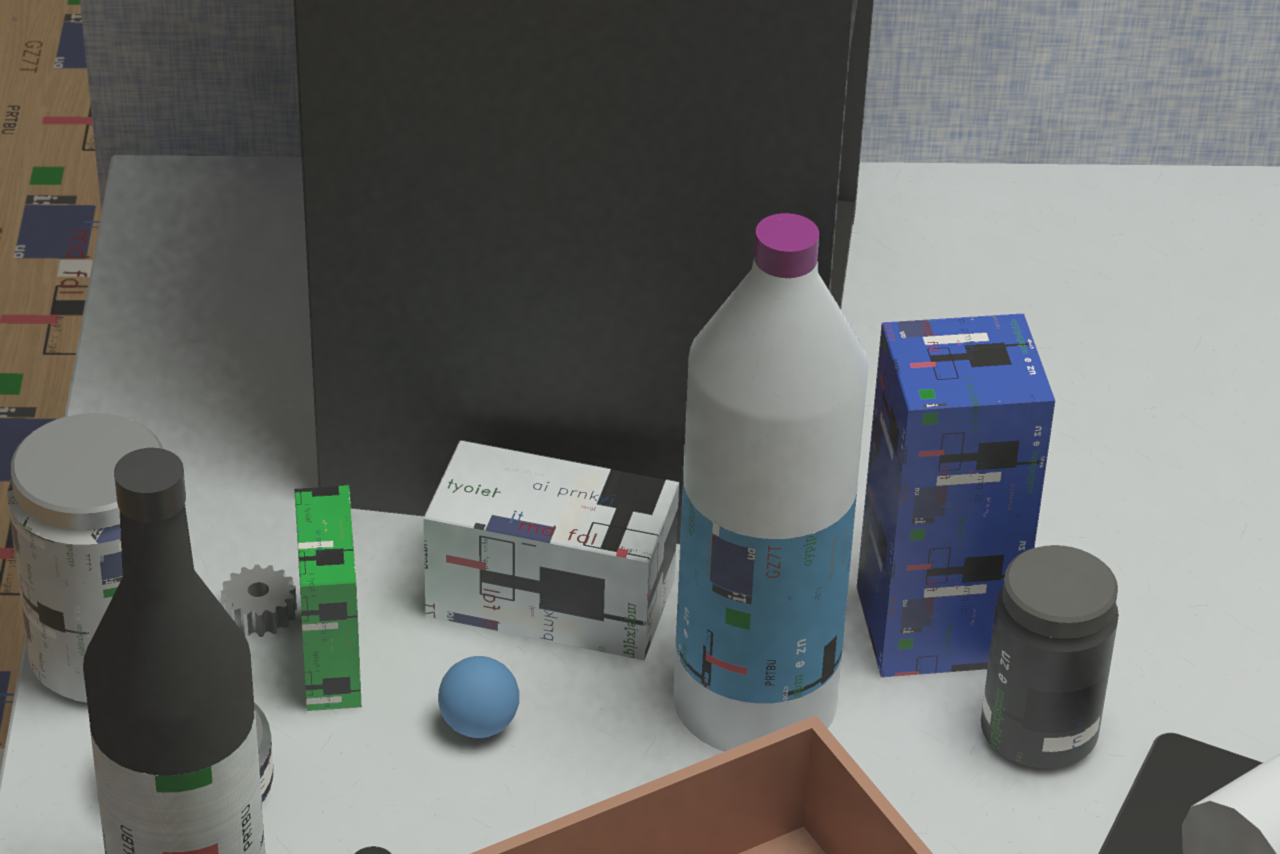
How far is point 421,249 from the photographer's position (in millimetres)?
1713

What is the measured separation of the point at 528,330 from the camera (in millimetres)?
1739

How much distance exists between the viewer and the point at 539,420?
1779 millimetres

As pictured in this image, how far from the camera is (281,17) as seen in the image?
202.9 cm

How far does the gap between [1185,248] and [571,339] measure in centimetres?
49.6

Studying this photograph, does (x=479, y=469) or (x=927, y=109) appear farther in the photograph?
(x=927, y=109)

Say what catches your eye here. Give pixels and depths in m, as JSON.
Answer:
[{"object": "bottle", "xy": [768, 498], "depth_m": 1.582}, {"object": "jar", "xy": [1050, 657], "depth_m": 1.638}]

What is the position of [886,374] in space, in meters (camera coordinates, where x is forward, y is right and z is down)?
(1.674, 0.127, -0.027)

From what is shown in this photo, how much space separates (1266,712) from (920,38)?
532 millimetres

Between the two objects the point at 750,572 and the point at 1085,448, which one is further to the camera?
the point at 1085,448

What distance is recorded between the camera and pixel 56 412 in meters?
3.14

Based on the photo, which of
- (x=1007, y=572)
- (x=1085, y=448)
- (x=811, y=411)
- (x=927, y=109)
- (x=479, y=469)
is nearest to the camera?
(x=811, y=411)

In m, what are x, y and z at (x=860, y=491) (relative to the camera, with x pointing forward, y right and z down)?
(1.862, 0.127, 0.037)

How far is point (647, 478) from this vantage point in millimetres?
1754

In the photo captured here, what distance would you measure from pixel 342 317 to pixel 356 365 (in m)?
0.03

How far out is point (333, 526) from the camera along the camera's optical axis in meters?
1.69

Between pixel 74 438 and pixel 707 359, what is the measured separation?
13.46 inches

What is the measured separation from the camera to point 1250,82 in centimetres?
207.5
